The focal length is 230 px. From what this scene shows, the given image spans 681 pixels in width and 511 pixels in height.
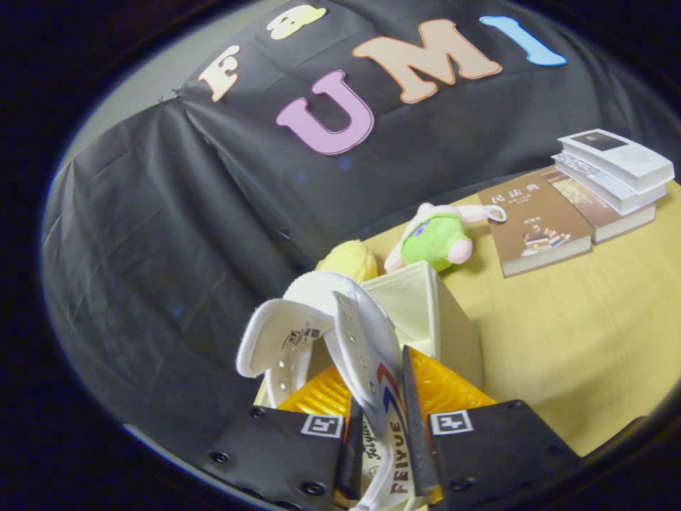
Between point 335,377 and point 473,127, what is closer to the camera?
point 335,377

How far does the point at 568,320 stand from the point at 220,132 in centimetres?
125.5

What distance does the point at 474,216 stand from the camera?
0.37m

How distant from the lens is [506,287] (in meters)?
0.28

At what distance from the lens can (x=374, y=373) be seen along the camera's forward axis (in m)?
0.10

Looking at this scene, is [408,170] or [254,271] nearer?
[408,170]

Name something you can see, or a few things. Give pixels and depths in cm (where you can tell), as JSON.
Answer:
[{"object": "white canvas shoe", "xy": [360, 348], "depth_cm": 10.8}, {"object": "yellow toy", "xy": [349, 260], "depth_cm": 52.4}, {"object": "green plush toy", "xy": [434, 237], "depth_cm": 35.3}, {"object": "desk", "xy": [601, 340]}, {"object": "storage box", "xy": [449, 319], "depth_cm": 17.8}, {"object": "books", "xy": [565, 206], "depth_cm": 25.2}]

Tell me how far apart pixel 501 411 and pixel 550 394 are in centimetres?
21.5

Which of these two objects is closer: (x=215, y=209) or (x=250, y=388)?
(x=250, y=388)

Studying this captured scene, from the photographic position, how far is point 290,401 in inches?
3.32

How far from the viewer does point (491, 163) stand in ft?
1.83

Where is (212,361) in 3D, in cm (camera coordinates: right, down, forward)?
(-46.0, 39.4, 62.7)

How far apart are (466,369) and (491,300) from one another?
16.7 cm

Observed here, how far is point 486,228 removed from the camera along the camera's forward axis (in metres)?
0.39

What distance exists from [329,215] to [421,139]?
1.577 feet

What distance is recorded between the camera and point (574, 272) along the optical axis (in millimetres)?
205

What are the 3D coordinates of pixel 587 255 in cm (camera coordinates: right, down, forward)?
(36.4, -0.5, 20.0)

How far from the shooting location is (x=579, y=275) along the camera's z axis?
7.69 inches
